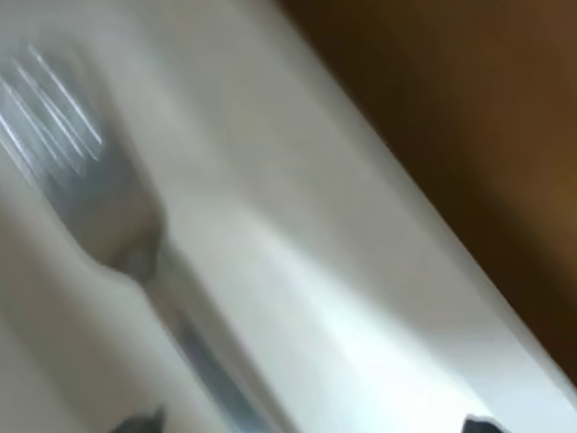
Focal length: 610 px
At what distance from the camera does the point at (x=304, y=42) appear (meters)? about 0.185 m
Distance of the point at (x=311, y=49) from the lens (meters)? about 0.185 m
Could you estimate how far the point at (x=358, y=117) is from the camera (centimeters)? about 18.3 cm
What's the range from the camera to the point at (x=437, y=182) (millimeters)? about 181 mm
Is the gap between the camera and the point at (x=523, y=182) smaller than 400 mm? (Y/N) Y
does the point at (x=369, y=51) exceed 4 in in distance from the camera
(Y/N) Y
